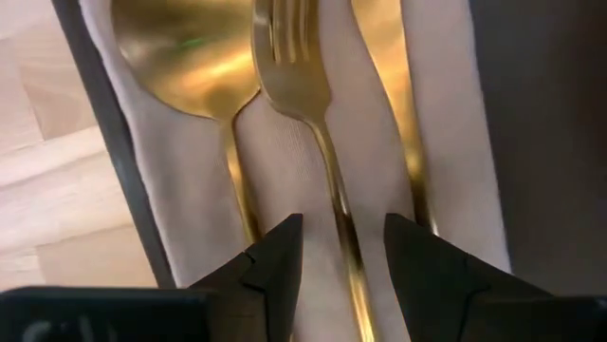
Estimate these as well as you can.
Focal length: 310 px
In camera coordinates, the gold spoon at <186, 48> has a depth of 10.6 cm.
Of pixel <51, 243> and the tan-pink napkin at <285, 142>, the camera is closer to the tan-pink napkin at <285, 142>.
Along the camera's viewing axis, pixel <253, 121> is 11.1 cm out.
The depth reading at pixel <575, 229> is 10.7 cm.
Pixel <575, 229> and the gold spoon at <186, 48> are 15.0 cm apart.
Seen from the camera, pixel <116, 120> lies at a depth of 11.3 cm.
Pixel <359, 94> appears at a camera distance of 10.7 cm.
